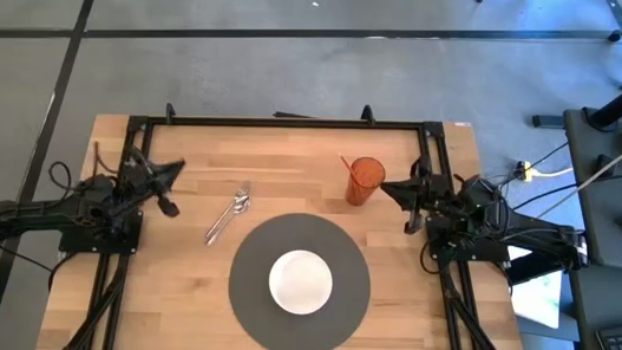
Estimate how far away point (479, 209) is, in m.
0.82
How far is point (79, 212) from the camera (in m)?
0.84
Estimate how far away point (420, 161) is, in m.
0.88
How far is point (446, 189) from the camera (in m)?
0.85
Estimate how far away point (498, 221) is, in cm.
83.1
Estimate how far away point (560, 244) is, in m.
0.84
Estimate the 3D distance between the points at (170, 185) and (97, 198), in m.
0.17
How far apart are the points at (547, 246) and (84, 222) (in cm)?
108.6
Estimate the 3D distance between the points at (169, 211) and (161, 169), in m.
0.10
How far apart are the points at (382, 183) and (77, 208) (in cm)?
69.9
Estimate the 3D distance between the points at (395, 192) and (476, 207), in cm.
16.6
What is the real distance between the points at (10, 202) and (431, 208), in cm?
96.2
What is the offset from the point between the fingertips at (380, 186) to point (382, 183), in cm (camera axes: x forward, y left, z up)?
-0.4, -0.4, 0.6
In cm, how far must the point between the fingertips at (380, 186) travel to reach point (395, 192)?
3.7
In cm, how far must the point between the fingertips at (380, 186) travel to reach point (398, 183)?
4.0
